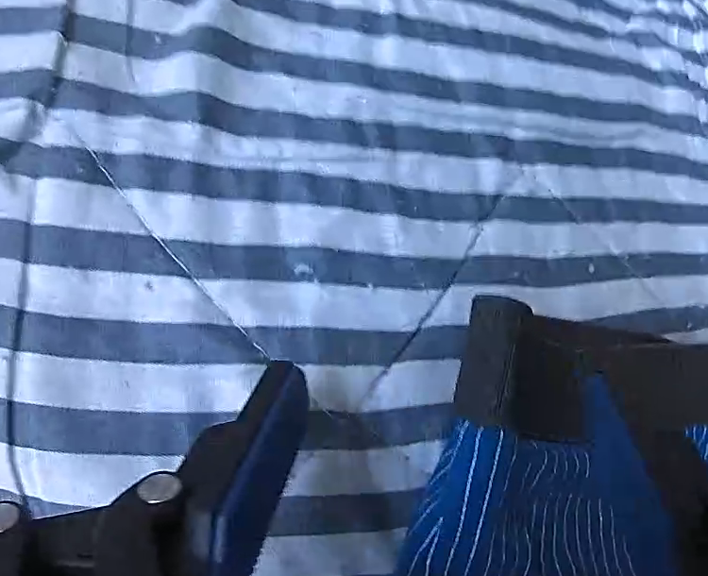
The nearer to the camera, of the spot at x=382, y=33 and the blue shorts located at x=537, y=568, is the blue shorts located at x=537, y=568.
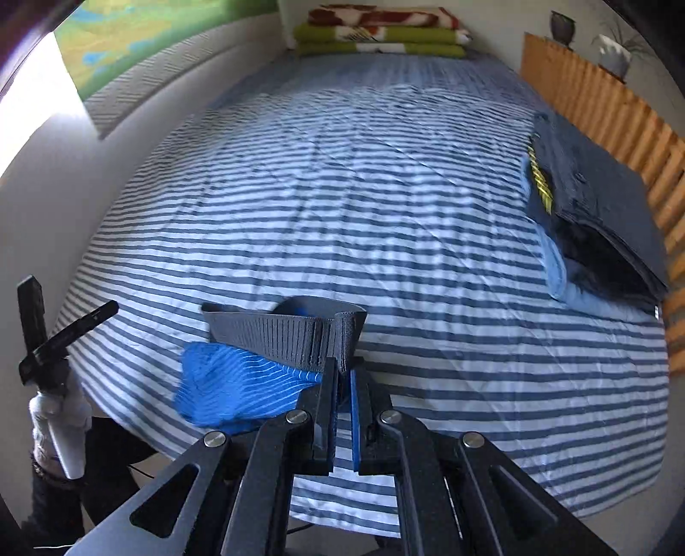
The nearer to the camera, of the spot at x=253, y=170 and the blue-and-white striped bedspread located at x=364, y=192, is the blue-and-white striped bedspread located at x=364, y=192.
